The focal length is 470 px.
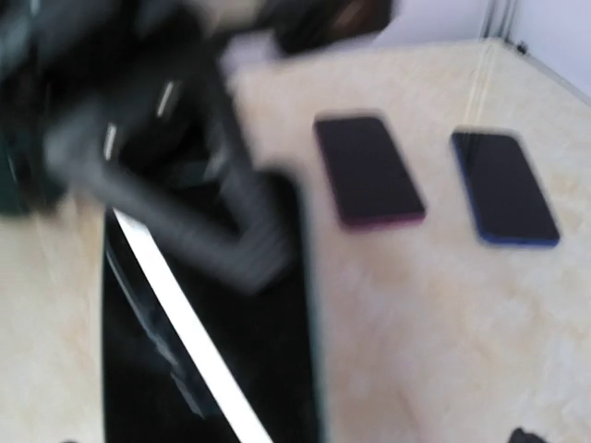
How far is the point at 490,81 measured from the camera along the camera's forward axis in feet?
1.774

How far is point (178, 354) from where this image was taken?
0.140m

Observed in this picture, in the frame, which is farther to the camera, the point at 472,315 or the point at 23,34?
the point at 472,315

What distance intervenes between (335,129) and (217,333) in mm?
328

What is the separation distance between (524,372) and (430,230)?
0.131 m

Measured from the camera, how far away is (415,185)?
38.5 centimetres

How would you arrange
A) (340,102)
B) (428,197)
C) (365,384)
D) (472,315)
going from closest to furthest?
(365,384), (472,315), (428,197), (340,102)

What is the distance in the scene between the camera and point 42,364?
27.6 centimetres

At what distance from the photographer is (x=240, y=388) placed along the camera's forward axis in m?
0.134

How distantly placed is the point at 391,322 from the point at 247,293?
0.596 feet

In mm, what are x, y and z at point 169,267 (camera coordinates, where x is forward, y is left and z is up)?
(149, 39, -15)

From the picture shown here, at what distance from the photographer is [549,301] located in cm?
30.9

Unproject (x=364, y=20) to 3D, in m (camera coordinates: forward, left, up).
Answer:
(0.183, -0.030, 0.082)

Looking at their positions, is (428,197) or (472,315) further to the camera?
(428,197)

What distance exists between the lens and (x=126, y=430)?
0.424 ft

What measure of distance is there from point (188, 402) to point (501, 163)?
36.9cm

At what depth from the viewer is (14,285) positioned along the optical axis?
1.047 feet

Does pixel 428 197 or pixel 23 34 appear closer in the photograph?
pixel 23 34

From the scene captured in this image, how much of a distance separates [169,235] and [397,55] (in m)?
0.523

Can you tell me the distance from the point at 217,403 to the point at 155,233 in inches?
2.12

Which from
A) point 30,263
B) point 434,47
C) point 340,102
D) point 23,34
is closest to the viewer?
point 23,34

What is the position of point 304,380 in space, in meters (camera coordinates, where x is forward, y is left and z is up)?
(0.131, -0.004, -0.046)

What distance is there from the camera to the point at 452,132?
1.500ft
